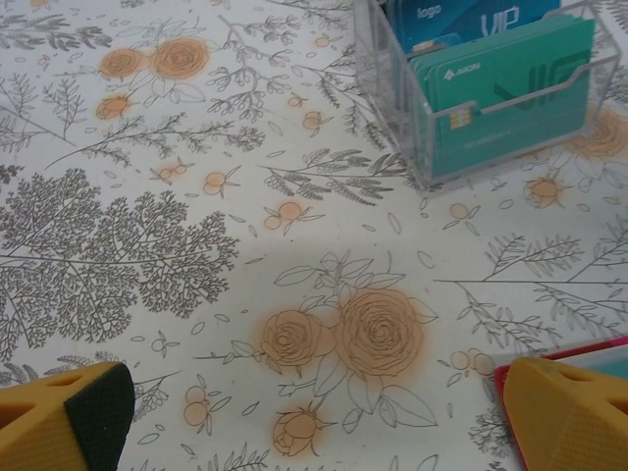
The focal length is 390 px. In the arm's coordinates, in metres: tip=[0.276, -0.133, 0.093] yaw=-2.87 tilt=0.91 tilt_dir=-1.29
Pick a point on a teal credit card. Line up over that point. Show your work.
Teal credit card: pixel (502, 68)
Spot straight below the gripper: (322, 402)
Offset right in the image ≈ 0.091 m
Offset up in the image ≈ 0.144 m
Image right, in the arm's axes = (cos(yaw), sin(yaw)) = (cos(-2.87), sin(-2.87)) = (-0.963, -0.268)
Image up, in the arm's axes = (-sin(yaw), cos(yaw)) = (0.268, -0.963)
Move = offset right · image right + offset up · image up = 0.091 · (-0.963, -0.268) + 0.144 · (0.268, -0.963) = (-0.049, -0.163) m
Target = tip + move = (0.276, -0.133) + (-0.049, -0.163) = (0.227, -0.296) m
Distance to move = √((-0.049)² + (-0.163)²) = 0.170 m
Lined up before the move (within 0.02 m)? 0.170 ≥ 0.02, so no
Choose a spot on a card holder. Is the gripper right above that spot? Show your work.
Card holder: pixel (387, 78)
Spot straight below the gripper: (322, 402)
Offset right in the image ≈ 0.038 m
Offset up in the image ≈ 0.155 m
Image right, in the arm's axes = (cos(yaw), sin(yaw)) = (cos(-2.87), sin(-2.87)) = (-0.963, -0.268)
Image up, in the arm's axes = (-sin(yaw), cos(yaw)) = (0.268, -0.963)
Move = offset right · image right + offset up · image up = 0.038 · (-0.963, -0.268) + 0.155 · (0.268, -0.963) = (0.005, -0.159) m
Target = tip + move = (0.276, -0.133) + (0.005, -0.159) = (0.281, -0.292) m
Distance to move = √(0.005² + (-0.159)²) = 0.159 m
Lined up (within 0.02 m)? 0.159 ≥ 0.02, so no
